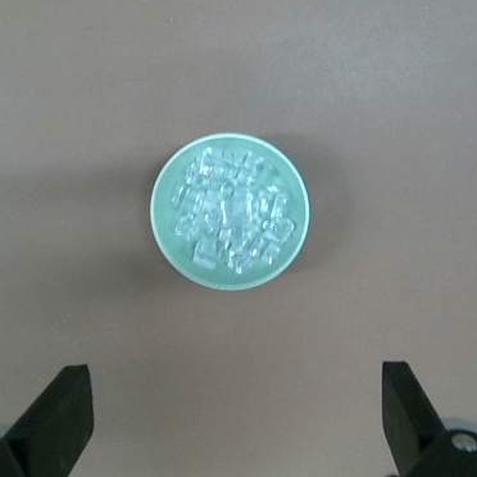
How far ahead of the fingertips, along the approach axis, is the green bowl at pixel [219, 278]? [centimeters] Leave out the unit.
27.4
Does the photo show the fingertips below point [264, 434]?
no
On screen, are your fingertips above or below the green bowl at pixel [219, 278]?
below
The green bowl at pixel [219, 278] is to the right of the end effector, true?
no
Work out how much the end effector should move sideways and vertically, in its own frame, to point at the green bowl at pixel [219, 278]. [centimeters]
left by 3.1 and down by 5.0
